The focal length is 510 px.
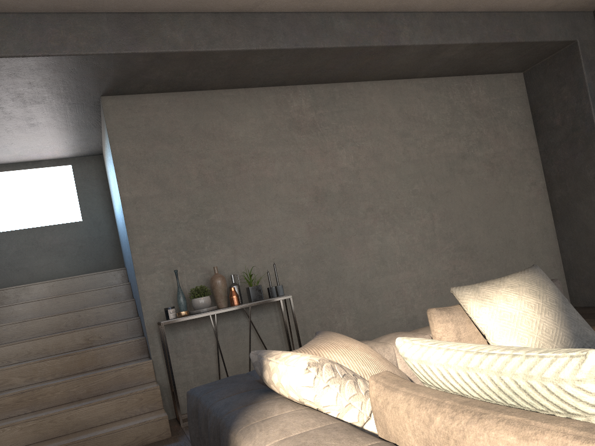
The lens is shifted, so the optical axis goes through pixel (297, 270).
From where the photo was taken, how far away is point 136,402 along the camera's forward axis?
12.8 ft

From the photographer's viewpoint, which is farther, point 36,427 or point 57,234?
point 57,234

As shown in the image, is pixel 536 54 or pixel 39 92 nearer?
pixel 39 92

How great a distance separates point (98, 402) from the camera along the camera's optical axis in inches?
150

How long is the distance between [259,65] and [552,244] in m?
3.85

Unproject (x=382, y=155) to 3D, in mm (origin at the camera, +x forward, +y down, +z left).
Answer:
(5167, -1155, -851)

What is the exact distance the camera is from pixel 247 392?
1747 millimetres

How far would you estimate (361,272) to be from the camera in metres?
4.98

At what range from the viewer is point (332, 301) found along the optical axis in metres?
4.85

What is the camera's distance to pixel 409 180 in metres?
5.26

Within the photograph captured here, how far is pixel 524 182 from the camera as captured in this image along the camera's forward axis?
5778mm

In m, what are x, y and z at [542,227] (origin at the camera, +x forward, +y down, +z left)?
(5.81, -0.48, -2.77)

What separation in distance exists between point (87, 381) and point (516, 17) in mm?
5098

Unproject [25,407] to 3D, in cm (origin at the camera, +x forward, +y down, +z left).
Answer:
(388, 104, 206)

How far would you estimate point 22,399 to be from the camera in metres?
3.88

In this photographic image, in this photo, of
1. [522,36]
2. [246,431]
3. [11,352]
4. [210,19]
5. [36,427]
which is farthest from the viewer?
[522,36]

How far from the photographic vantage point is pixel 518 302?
2287mm

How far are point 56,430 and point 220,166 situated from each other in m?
2.49

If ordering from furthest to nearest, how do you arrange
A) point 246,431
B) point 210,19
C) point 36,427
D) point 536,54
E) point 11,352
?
point 536,54 → point 11,352 → point 210,19 → point 36,427 → point 246,431

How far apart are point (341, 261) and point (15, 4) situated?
3.21 metres

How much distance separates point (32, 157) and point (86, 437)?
3.34 m

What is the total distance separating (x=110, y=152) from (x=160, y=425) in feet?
7.69

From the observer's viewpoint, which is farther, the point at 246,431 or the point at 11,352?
the point at 11,352
